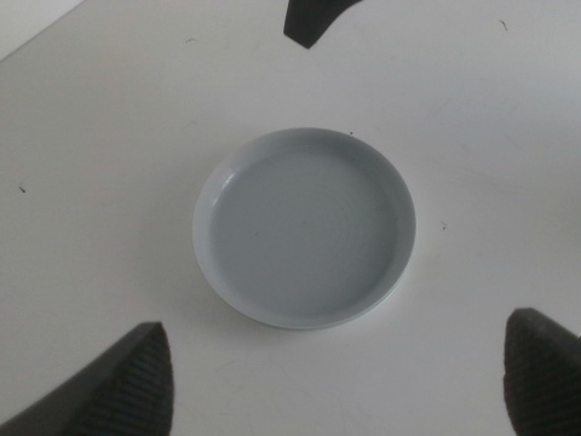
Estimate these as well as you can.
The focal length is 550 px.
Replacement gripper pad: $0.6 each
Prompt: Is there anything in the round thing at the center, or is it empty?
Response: It looks empty.

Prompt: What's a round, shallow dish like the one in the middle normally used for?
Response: Holding or serving food

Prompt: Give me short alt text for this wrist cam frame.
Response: A round grey dish on a white surface, with dark gripper fingers at the bottom corners.

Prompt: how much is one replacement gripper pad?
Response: $0.6

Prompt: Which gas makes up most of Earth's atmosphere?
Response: Nitrogen

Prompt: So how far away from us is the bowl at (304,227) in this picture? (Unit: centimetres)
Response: 47.6 cm.

